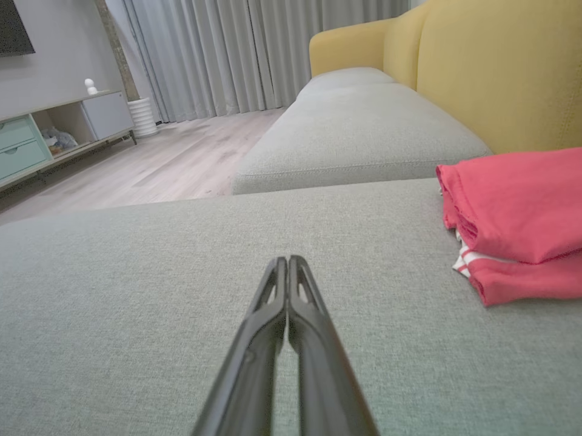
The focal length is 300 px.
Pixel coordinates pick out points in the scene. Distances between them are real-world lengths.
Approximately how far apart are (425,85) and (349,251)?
4.008ft

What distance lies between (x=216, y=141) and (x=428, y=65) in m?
1.736

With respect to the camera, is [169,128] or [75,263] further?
[169,128]

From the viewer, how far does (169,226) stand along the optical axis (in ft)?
1.176

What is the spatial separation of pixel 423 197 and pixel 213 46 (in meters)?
3.727

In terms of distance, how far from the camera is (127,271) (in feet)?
0.914

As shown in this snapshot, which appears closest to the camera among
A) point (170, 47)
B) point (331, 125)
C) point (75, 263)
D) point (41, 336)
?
point (41, 336)

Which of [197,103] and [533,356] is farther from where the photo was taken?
[197,103]

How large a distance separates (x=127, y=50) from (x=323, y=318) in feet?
13.657

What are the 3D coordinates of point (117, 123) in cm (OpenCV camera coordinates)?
(-154.8, -84.8, 268.8)

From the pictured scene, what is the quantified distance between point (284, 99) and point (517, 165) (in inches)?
139.22

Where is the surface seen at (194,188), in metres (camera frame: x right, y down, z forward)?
(-0.514, -0.155, 1.592)

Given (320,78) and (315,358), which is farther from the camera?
(320,78)

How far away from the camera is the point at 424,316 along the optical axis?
189mm

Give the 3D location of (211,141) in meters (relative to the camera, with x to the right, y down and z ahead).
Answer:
(-0.666, -0.637, 2.536)

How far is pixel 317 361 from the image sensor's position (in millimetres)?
63

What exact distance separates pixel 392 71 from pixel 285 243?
2014mm

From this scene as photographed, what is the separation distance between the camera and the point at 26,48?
7.145 ft

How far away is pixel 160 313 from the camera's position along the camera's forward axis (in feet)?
0.729

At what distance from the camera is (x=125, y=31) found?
3.380m

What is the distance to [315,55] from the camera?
2.716 meters

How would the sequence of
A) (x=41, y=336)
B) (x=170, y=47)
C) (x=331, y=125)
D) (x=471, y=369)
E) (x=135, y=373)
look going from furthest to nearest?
(x=170, y=47)
(x=331, y=125)
(x=41, y=336)
(x=135, y=373)
(x=471, y=369)

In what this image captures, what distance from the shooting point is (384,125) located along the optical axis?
27.60 inches
